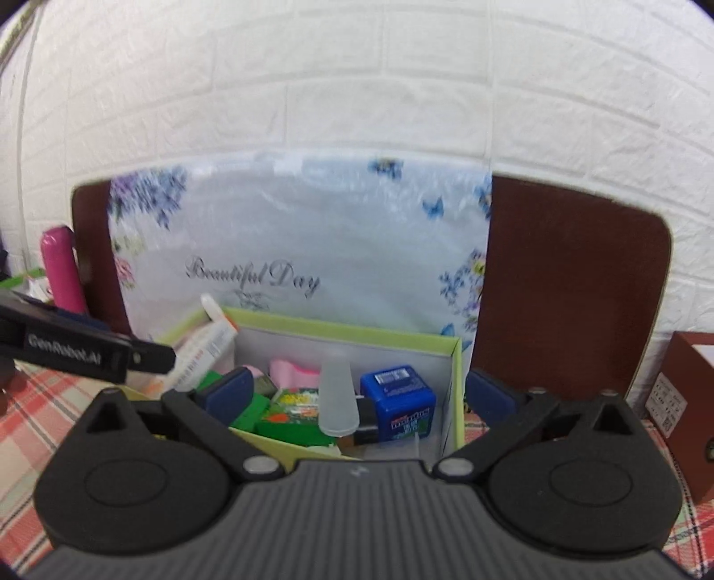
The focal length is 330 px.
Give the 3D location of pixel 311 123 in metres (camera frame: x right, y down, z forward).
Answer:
(-0.046, -0.164, 0.299)

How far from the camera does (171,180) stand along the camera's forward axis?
13.08 inches

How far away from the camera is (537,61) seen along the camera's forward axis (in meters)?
0.223

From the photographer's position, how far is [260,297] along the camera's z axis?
0.349m

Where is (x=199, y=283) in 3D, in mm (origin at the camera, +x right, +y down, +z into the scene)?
(-189, -6, 365)

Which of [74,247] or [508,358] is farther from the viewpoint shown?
[74,247]

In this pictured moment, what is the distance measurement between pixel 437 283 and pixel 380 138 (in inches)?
5.77

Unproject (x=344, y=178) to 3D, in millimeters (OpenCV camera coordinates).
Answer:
(-12, -99, 287)

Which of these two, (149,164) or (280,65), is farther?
(149,164)

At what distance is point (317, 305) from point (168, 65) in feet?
1.225

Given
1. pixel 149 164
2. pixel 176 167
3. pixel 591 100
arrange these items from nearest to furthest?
1. pixel 591 100
2. pixel 176 167
3. pixel 149 164

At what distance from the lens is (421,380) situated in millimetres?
295

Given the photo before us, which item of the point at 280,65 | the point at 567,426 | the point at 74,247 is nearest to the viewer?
the point at 567,426

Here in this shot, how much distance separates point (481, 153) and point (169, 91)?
38.0 cm

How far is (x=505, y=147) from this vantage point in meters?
0.264

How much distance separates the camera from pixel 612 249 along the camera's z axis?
0.244 metres

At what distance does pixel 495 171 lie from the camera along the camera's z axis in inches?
10.39

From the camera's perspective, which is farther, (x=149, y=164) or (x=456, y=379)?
(x=149, y=164)

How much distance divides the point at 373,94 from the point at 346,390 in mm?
267

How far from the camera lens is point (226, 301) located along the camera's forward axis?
1.193ft

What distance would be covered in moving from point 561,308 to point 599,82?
233mm

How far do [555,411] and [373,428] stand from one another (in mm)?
182

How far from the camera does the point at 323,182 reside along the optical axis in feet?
0.962
